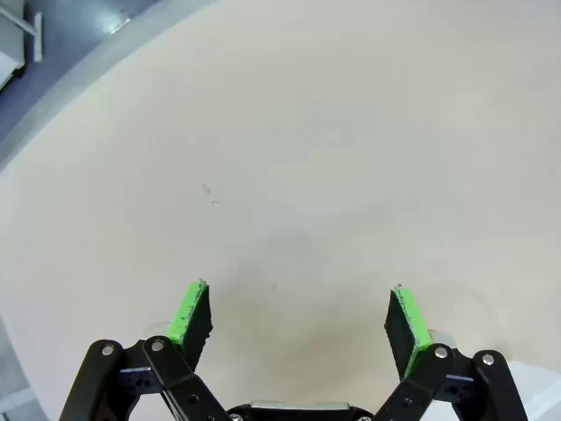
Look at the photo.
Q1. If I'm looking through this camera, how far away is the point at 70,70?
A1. ~125 cm

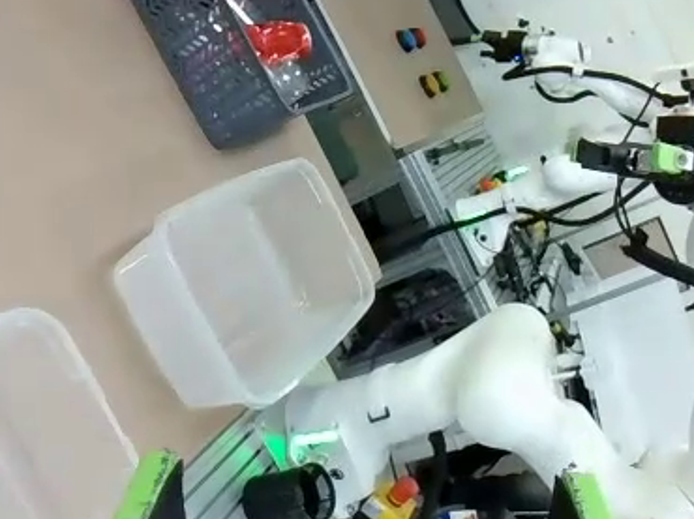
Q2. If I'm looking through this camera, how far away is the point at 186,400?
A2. ~67 cm

